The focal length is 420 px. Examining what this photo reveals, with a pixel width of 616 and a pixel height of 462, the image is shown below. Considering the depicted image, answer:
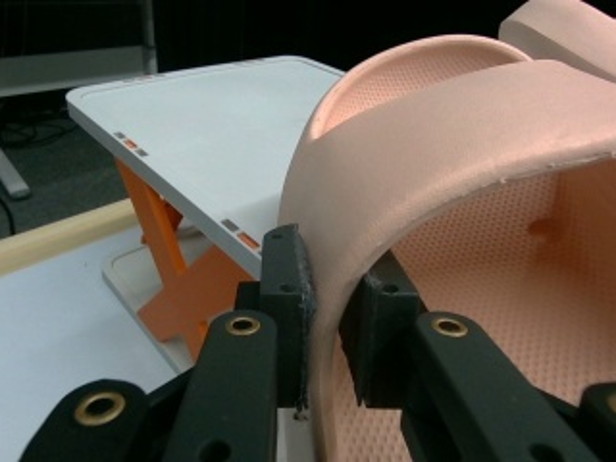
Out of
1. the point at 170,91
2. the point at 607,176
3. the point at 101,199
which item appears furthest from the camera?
the point at 101,199

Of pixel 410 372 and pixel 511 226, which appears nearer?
pixel 410 372

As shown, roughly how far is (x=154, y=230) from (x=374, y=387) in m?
0.198

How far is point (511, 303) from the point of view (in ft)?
0.588

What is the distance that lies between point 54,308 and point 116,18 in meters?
1.993

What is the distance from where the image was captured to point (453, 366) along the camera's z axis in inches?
2.47

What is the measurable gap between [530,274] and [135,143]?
0.699 ft

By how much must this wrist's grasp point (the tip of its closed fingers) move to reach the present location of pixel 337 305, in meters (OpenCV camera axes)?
(0.003, 0.007, -0.030)

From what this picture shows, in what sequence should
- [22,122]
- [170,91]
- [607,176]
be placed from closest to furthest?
[607,176] < [170,91] < [22,122]

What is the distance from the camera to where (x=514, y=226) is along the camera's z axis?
7.09 inches

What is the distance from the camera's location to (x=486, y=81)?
0.314 ft

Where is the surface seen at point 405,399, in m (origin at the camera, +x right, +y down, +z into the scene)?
(0.018, 0.032, 0.079)

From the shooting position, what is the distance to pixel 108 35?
1.905 meters

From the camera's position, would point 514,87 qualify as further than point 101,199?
No

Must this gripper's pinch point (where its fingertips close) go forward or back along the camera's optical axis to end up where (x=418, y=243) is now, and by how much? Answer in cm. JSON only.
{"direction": "forward", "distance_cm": 6.6}

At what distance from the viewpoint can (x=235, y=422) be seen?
51mm

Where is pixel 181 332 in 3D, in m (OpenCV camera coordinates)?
(-0.084, 0.067, 0.273)

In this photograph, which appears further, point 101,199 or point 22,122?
point 22,122

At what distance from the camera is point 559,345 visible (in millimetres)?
169

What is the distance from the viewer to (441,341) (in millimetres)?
69

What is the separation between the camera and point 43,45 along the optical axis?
175.3 centimetres

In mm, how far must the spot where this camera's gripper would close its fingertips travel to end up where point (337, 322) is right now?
31

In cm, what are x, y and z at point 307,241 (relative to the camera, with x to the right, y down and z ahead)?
(0.0, 0.3, 10.1)

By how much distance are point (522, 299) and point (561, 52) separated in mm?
137

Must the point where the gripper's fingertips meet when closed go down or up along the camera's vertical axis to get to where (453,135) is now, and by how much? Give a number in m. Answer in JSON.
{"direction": "up", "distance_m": 0.026}

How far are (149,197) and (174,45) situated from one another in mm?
2408

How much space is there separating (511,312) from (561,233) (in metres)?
0.038
